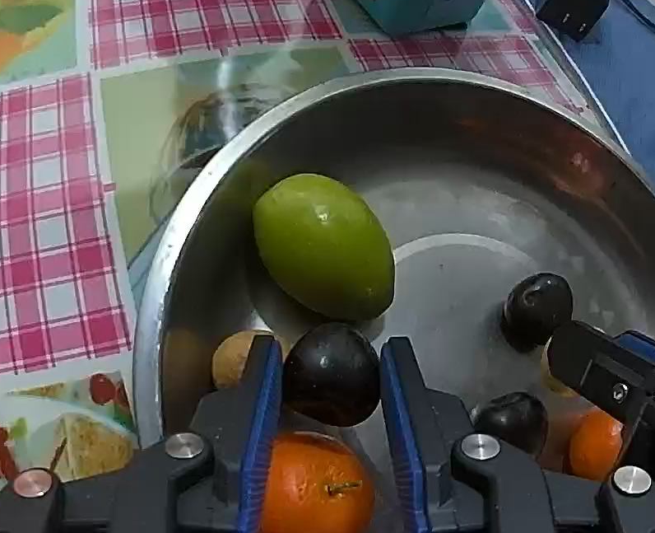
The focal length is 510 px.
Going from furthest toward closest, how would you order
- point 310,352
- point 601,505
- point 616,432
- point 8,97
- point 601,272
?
point 601,272, point 8,97, point 616,432, point 310,352, point 601,505

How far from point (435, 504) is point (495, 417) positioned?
92mm

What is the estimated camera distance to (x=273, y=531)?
0.119 meters

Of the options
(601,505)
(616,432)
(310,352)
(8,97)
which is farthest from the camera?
(8,97)

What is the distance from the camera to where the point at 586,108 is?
257mm

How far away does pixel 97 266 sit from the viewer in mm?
166

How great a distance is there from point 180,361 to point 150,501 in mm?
73

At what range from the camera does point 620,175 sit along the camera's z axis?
0.200 metres

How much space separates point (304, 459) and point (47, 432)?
86mm

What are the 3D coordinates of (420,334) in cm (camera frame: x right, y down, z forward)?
(3.4, 2.5, 18.4)

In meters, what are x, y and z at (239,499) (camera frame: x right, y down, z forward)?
(-0.014, 0.037, 0.073)

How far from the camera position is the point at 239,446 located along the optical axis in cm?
8.2

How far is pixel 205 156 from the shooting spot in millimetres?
191

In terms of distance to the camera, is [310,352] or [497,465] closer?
[497,465]

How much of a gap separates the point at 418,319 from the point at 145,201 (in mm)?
111

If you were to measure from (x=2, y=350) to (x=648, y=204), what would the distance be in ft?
0.885

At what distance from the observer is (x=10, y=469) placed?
133 mm

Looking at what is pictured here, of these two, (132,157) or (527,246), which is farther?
(527,246)

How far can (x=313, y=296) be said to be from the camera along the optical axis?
0.523ft

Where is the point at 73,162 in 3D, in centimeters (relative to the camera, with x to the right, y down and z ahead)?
(-10.0, -3.9, 17.7)

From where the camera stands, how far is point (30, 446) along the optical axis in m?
0.138

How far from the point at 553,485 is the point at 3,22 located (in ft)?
0.919

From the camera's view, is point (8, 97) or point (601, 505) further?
point (8, 97)
